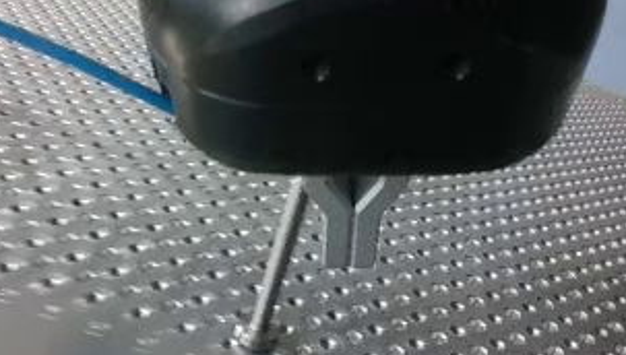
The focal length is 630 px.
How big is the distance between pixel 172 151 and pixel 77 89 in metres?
0.093

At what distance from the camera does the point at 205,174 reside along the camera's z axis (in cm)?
37.6

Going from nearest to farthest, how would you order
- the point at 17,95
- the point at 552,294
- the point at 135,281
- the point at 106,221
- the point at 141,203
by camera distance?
the point at 135,281 < the point at 106,221 < the point at 141,203 < the point at 552,294 < the point at 17,95

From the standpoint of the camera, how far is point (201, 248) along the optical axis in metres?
0.313

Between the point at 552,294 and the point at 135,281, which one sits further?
the point at 552,294

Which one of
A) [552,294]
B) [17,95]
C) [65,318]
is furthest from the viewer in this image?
[17,95]

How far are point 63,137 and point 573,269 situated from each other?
1.057 feet

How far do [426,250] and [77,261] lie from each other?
19.5cm

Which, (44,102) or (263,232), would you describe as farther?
(44,102)

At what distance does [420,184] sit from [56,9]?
0.353 m

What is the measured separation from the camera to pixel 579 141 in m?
0.615

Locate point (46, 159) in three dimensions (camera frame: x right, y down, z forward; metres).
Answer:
(-0.147, -0.010, 0.345)

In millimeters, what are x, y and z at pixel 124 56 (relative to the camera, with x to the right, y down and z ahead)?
(-149, -96, 502)

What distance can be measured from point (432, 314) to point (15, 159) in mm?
236

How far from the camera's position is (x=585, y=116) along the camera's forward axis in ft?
2.276

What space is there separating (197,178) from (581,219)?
282 mm

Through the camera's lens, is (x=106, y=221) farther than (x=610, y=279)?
No

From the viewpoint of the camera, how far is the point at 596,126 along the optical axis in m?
0.668

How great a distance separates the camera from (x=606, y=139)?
64.1cm

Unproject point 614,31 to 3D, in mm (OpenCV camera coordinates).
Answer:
(509, -245, 1093)

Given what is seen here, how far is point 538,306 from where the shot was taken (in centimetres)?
35.0

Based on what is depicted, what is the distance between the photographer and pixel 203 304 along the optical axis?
28.1 cm

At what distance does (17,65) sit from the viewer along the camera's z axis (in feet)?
1.432
